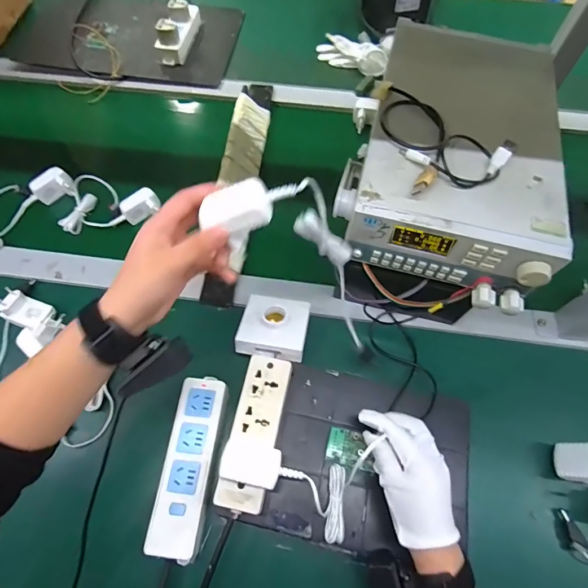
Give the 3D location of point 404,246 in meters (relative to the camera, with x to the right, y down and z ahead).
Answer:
(0.121, -0.052, 0.416)

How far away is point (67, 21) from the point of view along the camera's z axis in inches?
33.29

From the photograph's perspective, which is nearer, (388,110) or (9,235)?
(388,110)

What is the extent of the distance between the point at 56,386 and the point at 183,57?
2.446 ft

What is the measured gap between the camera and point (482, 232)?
380mm

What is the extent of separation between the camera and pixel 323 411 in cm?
47.7

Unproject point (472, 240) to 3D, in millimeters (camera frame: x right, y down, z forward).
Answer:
(179, -54, 382)

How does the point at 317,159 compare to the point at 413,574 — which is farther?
the point at 317,159

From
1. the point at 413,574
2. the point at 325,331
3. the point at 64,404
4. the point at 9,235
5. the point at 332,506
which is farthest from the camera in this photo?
the point at 9,235

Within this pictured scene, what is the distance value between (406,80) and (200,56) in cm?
54.2

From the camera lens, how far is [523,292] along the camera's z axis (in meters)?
0.42

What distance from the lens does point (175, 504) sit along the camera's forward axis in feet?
1.39

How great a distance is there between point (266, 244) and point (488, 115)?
0.36 m

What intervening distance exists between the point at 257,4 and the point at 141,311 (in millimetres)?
903

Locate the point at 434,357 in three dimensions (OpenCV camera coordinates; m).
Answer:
(0.277, 0.125, 0.747)

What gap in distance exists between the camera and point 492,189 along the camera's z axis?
400mm

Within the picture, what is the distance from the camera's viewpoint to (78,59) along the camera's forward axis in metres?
0.80

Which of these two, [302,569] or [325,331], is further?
[325,331]

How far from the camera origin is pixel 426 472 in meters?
0.38

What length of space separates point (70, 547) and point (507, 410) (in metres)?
0.65

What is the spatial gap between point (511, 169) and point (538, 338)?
0.866ft

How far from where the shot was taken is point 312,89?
0.77 meters

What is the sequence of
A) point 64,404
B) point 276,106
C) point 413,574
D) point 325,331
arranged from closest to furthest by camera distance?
point 64,404, point 413,574, point 325,331, point 276,106
